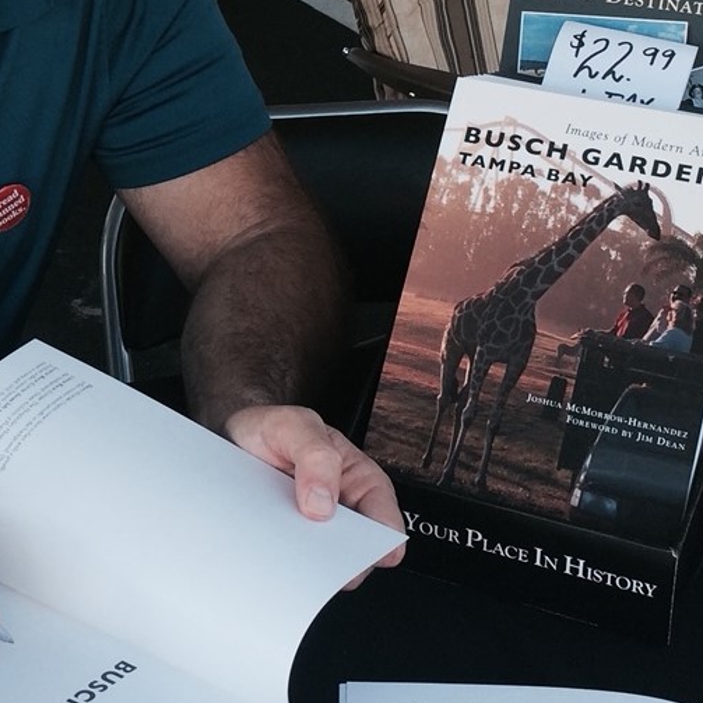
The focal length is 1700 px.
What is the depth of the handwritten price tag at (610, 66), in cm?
117.7
